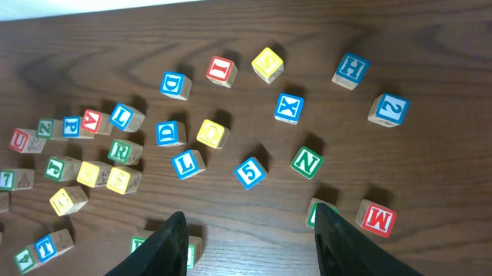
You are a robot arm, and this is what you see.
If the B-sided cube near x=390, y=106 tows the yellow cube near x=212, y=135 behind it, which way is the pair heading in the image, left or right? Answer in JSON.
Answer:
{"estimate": "right"}
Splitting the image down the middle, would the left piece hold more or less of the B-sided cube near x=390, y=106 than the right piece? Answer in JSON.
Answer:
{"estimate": "less"}
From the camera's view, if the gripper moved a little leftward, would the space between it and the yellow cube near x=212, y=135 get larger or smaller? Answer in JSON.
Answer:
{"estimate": "smaller"}
